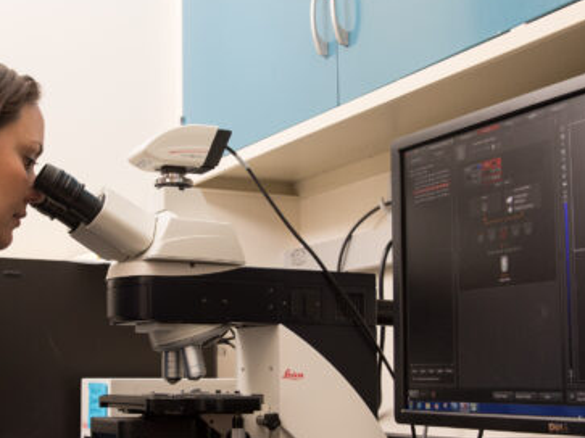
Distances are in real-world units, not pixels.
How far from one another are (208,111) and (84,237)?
3.03 feet

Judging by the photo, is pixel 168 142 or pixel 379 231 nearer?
pixel 168 142

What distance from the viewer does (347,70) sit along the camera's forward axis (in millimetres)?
1500

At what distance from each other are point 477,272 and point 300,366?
0.87 ft

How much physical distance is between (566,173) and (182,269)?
1.51 feet

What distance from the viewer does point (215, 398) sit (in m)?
1.01

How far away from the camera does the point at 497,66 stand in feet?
4.16

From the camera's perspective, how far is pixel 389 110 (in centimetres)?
147

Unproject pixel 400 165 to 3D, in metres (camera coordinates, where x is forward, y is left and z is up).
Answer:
(1.06, -0.13, 0.06)

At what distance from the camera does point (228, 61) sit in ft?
6.19

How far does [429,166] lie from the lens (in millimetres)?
1024

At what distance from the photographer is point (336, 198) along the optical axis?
194 centimetres

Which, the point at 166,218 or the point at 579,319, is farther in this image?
the point at 166,218

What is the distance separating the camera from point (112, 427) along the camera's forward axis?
1054mm

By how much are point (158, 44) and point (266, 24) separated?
494 mm

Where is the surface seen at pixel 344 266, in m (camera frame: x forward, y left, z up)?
(1.83, -0.11, -0.10)

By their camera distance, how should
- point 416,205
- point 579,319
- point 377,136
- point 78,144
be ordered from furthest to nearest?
point 78,144
point 377,136
point 416,205
point 579,319

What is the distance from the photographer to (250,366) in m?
1.12

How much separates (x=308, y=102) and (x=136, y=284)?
0.66 m

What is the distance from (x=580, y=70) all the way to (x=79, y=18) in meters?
1.21

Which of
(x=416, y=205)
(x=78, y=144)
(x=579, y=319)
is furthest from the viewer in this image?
(x=78, y=144)

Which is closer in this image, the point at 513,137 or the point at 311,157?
the point at 513,137

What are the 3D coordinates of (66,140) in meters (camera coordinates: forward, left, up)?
(1.97, 0.52, 0.18)
